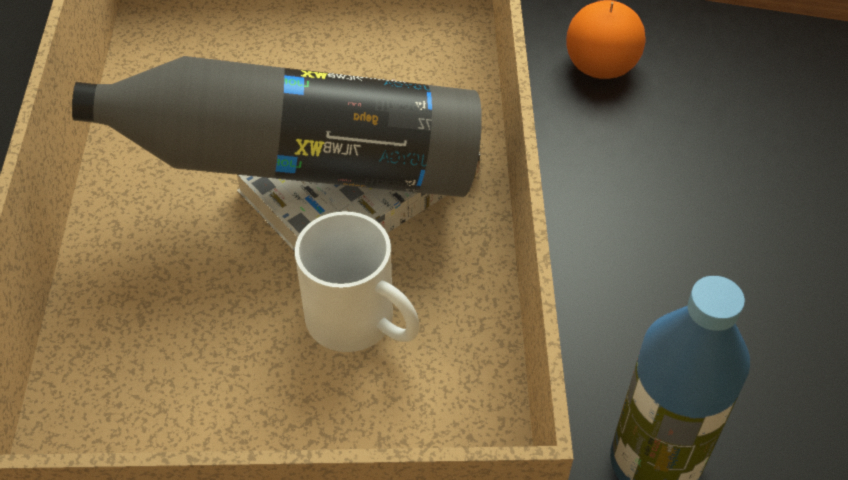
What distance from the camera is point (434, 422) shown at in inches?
31.19

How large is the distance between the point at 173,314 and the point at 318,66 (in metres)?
0.31

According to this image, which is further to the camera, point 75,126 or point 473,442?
point 75,126

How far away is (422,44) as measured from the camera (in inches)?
41.37

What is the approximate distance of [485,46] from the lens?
1.05 m

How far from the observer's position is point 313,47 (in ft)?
3.44

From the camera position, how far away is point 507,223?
0.91 m

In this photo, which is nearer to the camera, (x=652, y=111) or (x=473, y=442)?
(x=473, y=442)

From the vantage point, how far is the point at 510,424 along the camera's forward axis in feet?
2.60

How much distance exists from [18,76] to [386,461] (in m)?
0.60

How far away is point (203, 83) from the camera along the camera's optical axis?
0.80 meters

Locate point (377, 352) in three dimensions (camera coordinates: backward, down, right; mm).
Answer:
(-830, 88, -36)

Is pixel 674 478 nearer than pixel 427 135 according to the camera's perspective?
Yes

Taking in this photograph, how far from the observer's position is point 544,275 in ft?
2.40

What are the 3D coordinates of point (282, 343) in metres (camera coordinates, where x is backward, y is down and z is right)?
(-0.835, 0.081, -0.111)

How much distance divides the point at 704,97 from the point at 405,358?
40.6cm

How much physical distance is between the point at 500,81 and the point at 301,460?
488 millimetres

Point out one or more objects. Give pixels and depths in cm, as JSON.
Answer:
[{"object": "bottle", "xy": [294, 124], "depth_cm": 80.4}]
